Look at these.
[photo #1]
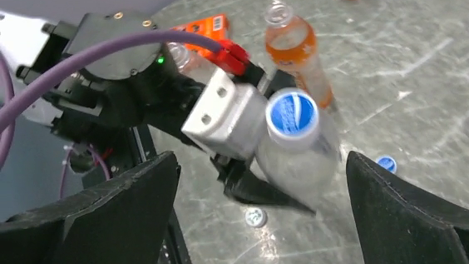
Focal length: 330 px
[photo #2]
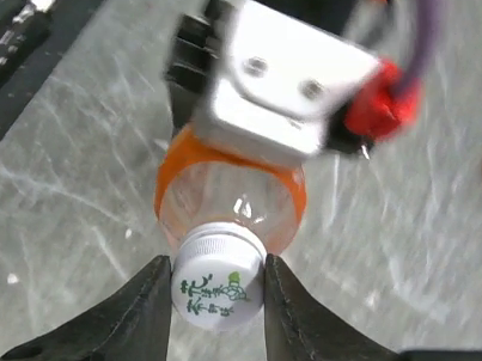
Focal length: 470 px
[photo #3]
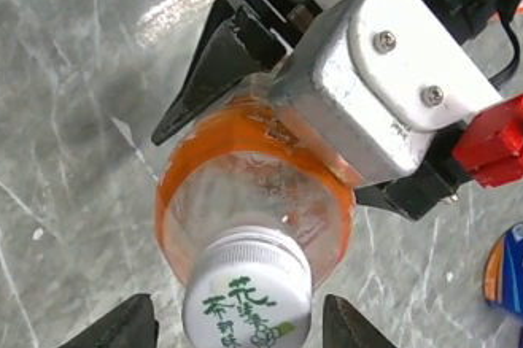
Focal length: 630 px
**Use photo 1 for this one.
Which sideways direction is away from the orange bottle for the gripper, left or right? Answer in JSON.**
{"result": "left"}

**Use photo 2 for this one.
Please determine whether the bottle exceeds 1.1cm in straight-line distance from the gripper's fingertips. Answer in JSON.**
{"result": true}

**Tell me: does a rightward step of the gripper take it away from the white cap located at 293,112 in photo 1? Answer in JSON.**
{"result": false}

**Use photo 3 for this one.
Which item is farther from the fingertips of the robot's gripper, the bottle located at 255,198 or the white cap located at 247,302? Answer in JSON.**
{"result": "bottle"}

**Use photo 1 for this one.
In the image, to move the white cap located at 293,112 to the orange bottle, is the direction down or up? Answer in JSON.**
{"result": "up"}

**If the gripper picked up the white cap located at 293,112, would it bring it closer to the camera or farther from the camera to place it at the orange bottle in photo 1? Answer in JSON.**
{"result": "farther"}

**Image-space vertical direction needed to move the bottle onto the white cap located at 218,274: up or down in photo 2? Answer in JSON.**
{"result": "down"}

